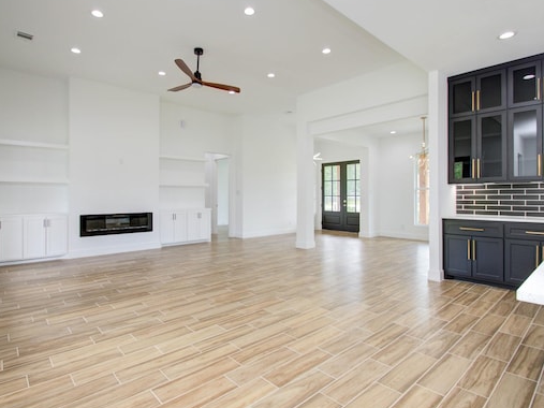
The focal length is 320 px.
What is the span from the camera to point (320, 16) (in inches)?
152

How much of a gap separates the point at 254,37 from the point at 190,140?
13.9 feet

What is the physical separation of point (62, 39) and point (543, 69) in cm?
637

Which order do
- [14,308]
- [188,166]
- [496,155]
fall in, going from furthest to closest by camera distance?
[188,166]
[496,155]
[14,308]

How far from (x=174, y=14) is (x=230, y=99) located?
3.48 m

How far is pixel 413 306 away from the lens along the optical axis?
356cm

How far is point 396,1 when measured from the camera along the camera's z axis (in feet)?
9.47

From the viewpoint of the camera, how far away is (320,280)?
4.55m

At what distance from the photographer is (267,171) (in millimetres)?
9414

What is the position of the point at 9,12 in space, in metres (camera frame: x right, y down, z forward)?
(-3.24, -2.36, 3.64)

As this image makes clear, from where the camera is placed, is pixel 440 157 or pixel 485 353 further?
pixel 440 157

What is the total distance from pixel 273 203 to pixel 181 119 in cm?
359

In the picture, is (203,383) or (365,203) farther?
(365,203)

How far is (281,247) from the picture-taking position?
24.2 ft

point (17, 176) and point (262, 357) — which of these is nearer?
point (262, 357)

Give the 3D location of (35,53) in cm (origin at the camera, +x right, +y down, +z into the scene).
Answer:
(-376, -240, 475)

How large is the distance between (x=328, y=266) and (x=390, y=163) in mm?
5419

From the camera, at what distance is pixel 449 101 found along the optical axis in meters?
4.75

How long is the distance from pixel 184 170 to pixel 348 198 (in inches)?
212

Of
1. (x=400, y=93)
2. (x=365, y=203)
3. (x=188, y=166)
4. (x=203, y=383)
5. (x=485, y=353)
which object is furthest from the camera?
(x=365, y=203)

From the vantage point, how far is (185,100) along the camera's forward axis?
7.29 m

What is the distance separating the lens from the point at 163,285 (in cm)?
425

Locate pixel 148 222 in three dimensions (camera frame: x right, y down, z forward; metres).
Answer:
(-2.73, 0.41, 6.82)
